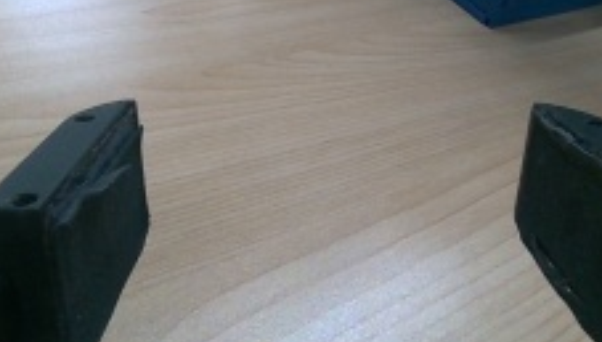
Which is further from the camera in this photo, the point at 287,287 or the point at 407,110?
the point at 407,110

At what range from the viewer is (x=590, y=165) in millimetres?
86

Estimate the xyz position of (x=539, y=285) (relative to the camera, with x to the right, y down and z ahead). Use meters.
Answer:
(0.090, 0.043, 0.219)

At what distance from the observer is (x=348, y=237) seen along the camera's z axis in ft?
0.711

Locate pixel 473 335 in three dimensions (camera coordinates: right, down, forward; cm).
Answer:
(5.9, 5.6, 19.8)

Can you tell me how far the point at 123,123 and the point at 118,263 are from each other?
0.89 inches

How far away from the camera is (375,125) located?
26.3 cm

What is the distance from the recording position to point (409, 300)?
202 millimetres

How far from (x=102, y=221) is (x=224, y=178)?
14.1cm

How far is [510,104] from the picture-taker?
0.969 ft

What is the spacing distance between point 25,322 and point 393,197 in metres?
0.177

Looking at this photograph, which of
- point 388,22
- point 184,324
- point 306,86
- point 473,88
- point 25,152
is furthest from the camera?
point 388,22

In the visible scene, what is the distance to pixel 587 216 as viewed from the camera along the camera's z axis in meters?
0.088

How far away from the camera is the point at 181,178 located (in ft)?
0.722

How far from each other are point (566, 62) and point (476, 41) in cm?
5.6

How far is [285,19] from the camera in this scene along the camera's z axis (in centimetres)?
30.9

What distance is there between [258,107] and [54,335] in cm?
19.0

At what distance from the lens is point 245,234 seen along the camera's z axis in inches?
8.20

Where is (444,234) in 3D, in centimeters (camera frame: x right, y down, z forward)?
(5.6, 2.5, 22.6)

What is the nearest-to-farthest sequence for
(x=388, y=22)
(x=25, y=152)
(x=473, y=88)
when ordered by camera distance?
1. (x=25, y=152)
2. (x=473, y=88)
3. (x=388, y=22)

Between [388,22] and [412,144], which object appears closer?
[412,144]

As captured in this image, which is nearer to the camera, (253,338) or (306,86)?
(253,338)
